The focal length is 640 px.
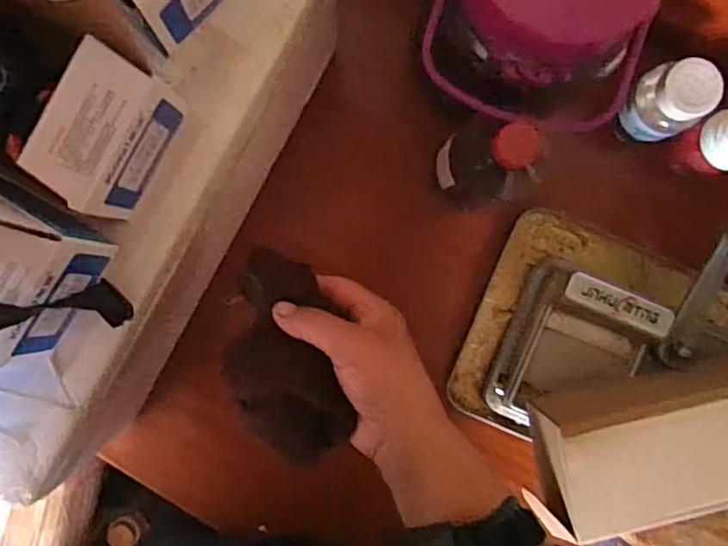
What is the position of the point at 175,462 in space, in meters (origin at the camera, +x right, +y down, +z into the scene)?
(-0.173, 0.174, 0.584)

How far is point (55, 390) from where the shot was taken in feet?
1.256

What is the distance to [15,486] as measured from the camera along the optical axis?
15.16 inches

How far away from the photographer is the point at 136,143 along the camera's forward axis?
0.332m

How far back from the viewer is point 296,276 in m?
0.398

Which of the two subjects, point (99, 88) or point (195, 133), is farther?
point (195, 133)

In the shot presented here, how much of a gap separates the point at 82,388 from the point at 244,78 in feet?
0.697

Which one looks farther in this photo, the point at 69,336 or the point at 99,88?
the point at 69,336

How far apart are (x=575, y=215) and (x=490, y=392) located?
0.813ft

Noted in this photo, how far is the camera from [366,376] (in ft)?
1.182

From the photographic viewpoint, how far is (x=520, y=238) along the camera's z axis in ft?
1.907

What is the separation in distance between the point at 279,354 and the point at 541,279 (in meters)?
0.281

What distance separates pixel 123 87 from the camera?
29.8 centimetres

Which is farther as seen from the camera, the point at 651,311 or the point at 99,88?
the point at 651,311

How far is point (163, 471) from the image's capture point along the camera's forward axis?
1.897 ft

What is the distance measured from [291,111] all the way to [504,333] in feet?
0.898

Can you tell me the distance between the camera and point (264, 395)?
39.6 cm

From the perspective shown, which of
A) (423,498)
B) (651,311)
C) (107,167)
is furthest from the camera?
(651,311)

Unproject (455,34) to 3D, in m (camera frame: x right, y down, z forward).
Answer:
(0.062, -0.161, 0.429)

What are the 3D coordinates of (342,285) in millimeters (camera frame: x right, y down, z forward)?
(-14, 8, 413)

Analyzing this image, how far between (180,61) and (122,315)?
155mm

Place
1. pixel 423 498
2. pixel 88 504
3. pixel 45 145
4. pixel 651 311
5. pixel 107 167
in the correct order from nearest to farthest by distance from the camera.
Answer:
pixel 45 145 < pixel 107 167 < pixel 423 498 < pixel 651 311 < pixel 88 504

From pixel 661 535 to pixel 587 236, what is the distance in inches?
10.47
